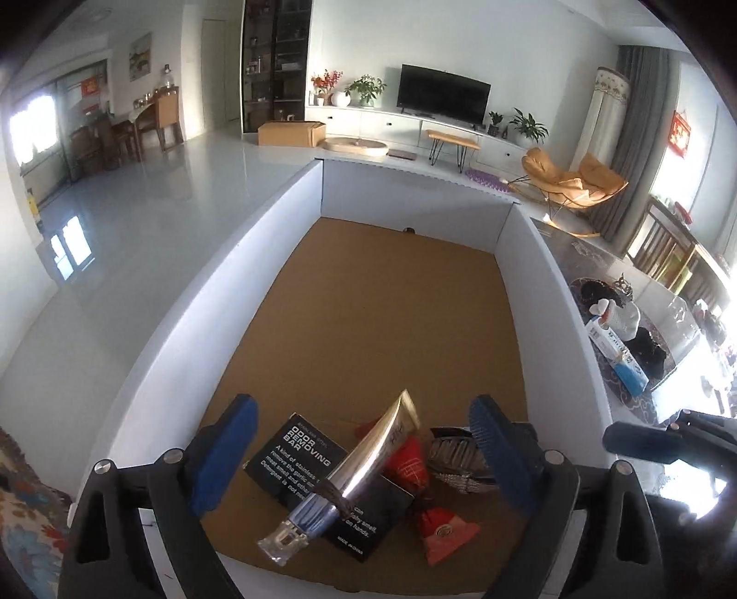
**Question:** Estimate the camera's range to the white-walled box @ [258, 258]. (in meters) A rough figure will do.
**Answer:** 0.26 m.

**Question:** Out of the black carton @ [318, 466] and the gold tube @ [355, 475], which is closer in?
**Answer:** The gold tube.

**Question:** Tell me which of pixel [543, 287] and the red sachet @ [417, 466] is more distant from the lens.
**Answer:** Pixel [543, 287].

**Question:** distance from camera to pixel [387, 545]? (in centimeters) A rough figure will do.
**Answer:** 16 cm.

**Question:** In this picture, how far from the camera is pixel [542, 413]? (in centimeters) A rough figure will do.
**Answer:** 21 cm.

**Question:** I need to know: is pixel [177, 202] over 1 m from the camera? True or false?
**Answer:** True.

